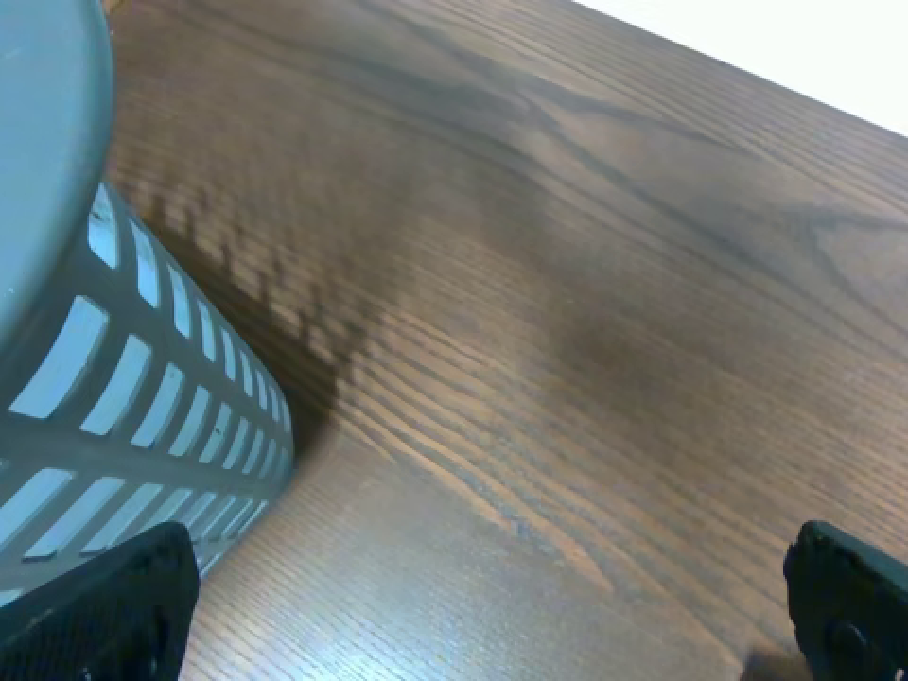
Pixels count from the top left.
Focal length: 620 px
the grey basket seen at <84, 422> left/right of gripper = left
the grey basket seen at <84, 422> z-depth (cm) = 14.9
